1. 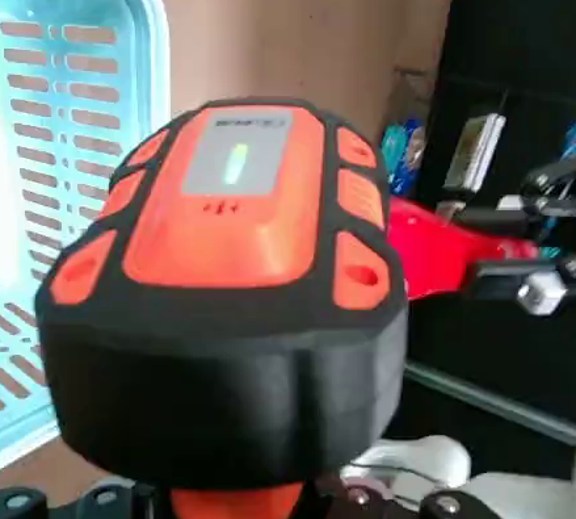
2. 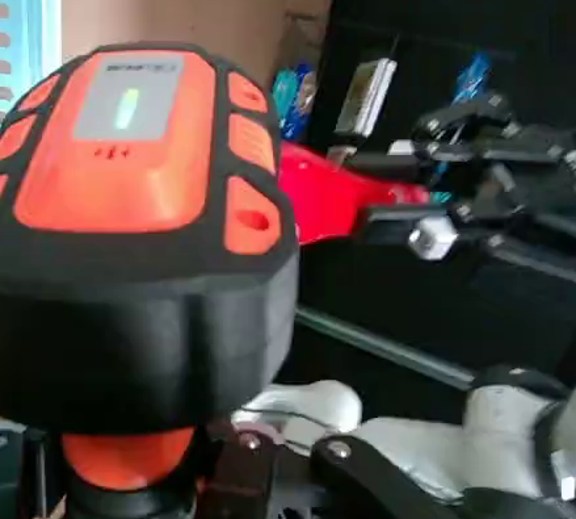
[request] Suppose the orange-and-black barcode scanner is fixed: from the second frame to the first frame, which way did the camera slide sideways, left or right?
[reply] left
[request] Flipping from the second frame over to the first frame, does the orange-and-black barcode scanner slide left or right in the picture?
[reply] right
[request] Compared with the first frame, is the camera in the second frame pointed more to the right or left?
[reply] right
